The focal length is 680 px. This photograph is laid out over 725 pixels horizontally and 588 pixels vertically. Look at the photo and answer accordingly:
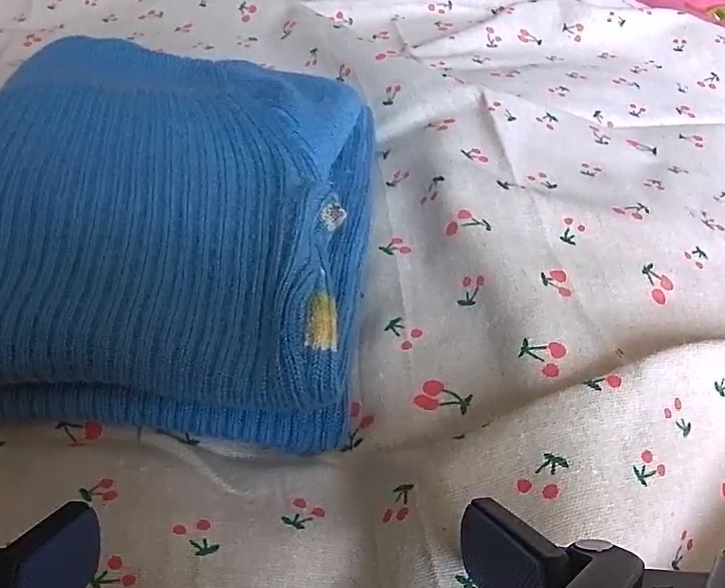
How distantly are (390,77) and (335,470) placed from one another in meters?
0.225

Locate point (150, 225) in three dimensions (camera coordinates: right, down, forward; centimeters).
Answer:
(-6.9, -2.3, 21.5)

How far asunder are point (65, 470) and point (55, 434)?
0.017m

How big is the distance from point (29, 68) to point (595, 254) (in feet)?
0.978

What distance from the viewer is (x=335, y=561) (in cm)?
17.2

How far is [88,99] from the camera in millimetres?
264

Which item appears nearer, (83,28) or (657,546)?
(657,546)

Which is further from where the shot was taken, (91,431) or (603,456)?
(91,431)

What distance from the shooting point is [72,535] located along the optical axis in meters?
0.104

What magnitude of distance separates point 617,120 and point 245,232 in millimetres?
251

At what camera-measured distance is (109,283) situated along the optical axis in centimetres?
19.7

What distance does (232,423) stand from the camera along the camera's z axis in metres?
0.196

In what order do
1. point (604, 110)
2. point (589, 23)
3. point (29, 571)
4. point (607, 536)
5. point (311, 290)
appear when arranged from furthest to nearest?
point (589, 23) → point (604, 110) → point (311, 290) → point (607, 536) → point (29, 571)

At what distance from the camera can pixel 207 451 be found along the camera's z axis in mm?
200

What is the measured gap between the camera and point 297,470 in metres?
0.201

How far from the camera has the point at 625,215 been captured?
0.272 meters

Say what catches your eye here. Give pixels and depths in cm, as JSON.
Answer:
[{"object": "cherry-print sheet", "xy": [645, 264], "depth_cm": 25.4}, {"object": "blue ribbed knit sweater", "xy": [125, 235], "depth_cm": 21.1}]

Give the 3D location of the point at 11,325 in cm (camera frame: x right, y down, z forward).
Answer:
(-10.3, 0.8, 18.2)
